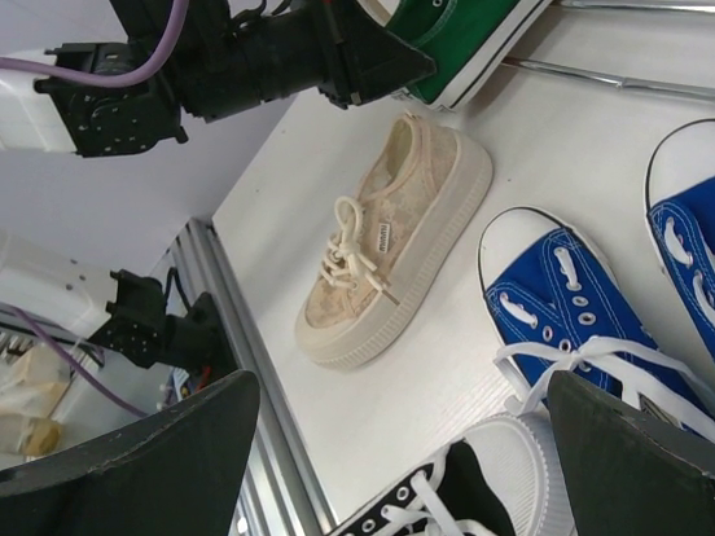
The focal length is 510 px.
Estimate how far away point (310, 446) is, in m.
0.492
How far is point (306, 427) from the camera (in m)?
0.505
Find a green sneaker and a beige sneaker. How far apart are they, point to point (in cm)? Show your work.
Green sneaker: at (468, 35), depth ≈ 43.0 cm
Beige sneaker: at (424, 188), depth ≈ 41.9 cm
Difference across the image ≈ 13.9 cm
Depth difference = 43.0 - 41.9 = 1.1 cm
Total distance = sqrt(difference across the image^2 + depth difference^2) = sqrt(13.9^2 + 1.1^2) = 13.9 cm
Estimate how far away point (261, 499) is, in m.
0.510
